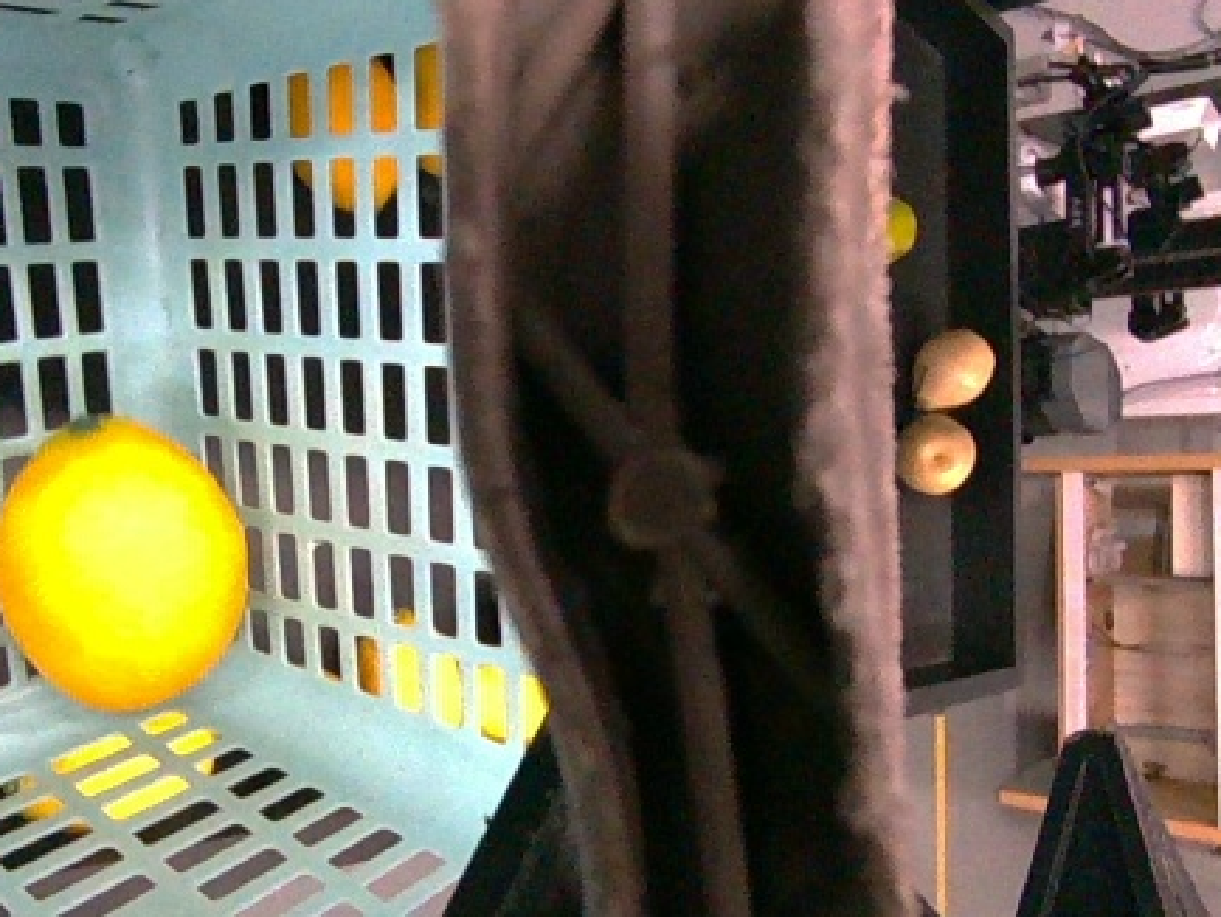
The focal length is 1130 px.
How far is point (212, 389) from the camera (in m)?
0.355
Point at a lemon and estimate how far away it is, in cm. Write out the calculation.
Location: (122, 549)
Endpoints: (23, 470), (216, 663)
Size in the image = sqrt((216 - 23)^2 + (663 - 470)^2) = 273 px
Real size ≈ 7.8 cm
Distance = focal length * real size / size in the image = 1130 * 7.8 / 273 = 32.3 cm
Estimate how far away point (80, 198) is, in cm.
33.6
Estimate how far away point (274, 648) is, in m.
0.361
